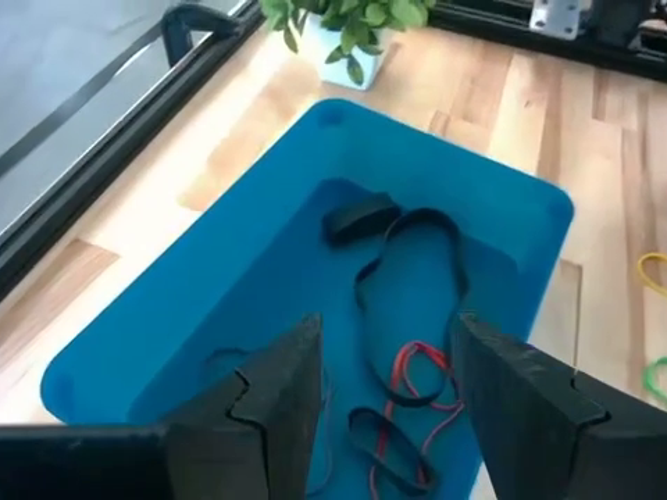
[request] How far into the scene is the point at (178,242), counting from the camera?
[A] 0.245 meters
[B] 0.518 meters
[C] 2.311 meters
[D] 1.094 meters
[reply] A
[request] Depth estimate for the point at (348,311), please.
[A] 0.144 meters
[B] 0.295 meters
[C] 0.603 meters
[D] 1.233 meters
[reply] B
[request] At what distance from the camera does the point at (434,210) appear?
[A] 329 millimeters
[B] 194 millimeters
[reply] A
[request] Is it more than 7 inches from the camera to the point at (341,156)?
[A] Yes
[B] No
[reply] A
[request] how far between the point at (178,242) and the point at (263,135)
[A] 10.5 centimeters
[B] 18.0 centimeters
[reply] B
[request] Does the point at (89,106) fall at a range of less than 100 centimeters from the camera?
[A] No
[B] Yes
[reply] A
